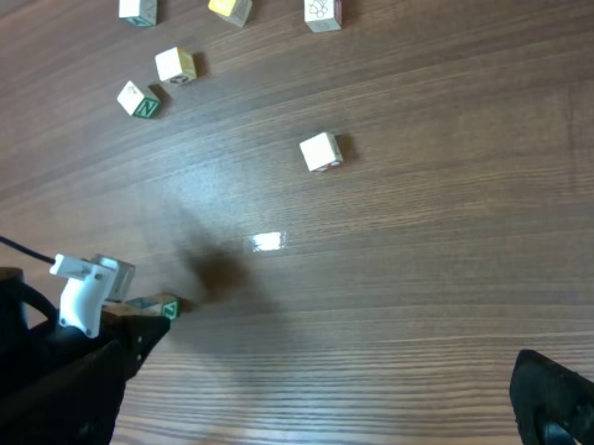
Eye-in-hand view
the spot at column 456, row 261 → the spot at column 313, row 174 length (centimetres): 17
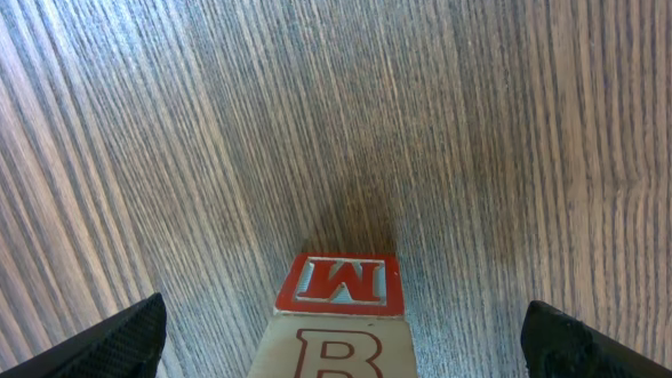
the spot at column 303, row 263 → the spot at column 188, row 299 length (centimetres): 5
